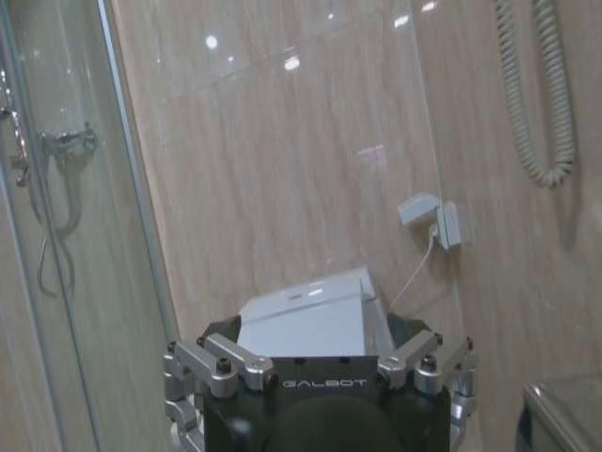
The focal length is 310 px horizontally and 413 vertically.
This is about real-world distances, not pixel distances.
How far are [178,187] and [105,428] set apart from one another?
0.66 m

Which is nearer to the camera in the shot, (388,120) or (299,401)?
(299,401)

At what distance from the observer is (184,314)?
4.103 feet

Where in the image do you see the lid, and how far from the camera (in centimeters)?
(301,325), 78.7 centimeters

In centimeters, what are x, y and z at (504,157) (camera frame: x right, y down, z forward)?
(36.8, -9.5, 55.1)

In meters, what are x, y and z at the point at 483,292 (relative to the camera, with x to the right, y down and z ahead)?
(0.469, 0.124, 0.782)

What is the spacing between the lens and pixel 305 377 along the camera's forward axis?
13.9 cm

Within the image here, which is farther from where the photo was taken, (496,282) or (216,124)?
(216,124)

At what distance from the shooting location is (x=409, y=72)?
3.457 ft

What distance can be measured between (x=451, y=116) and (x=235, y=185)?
2.472 ft

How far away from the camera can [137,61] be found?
1.24 metres

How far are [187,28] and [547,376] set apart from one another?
1350 mm

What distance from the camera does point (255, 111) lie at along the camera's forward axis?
3.797 feet

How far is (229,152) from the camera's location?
117.8 centimetres

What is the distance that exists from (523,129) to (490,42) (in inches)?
8.29

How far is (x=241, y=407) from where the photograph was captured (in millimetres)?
125

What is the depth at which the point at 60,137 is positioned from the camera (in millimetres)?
976
